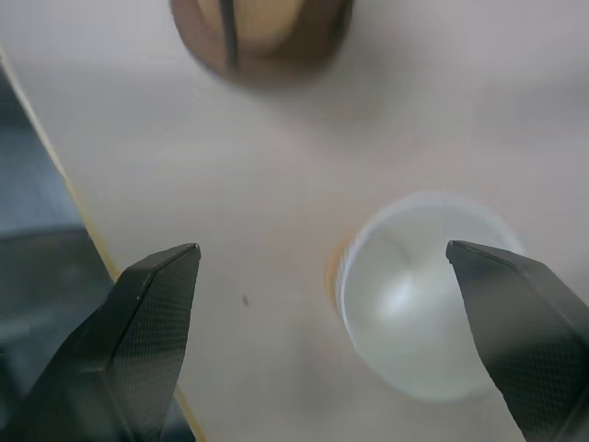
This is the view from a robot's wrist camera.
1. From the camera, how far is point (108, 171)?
193 mm
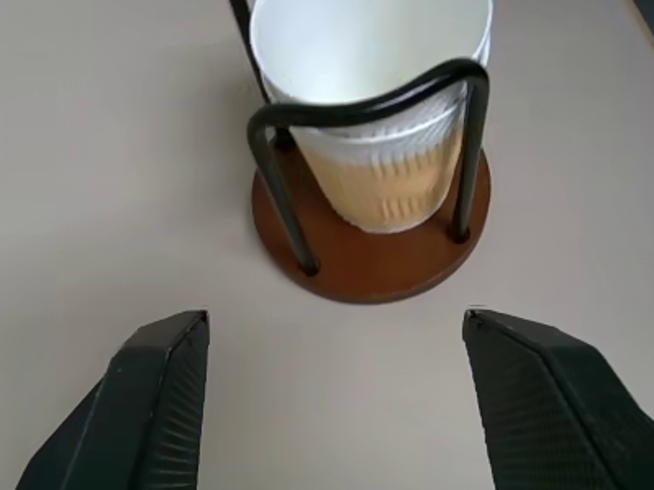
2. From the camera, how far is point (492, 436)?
97 mm
